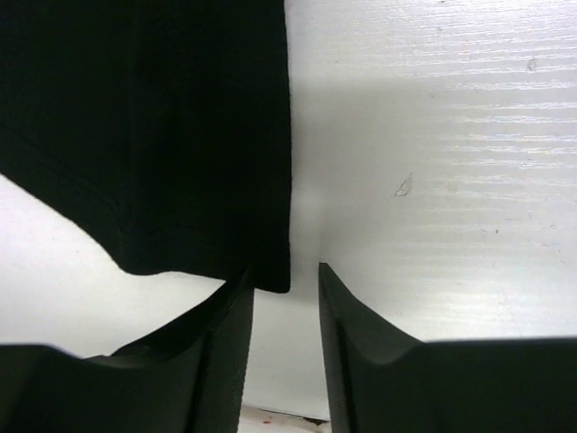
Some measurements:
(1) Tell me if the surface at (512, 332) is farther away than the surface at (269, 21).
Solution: yes
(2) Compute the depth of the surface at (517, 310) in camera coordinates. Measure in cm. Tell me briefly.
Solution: Depth: 13.7 centimetres.
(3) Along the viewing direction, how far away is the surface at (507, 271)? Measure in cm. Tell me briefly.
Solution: Roughly 13.3 centimetres from the viewpoint.
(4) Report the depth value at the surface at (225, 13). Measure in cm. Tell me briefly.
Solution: 12.3 centimetres or so.
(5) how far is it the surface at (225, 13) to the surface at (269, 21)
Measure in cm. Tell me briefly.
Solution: Looks like 1.4 centimetres.
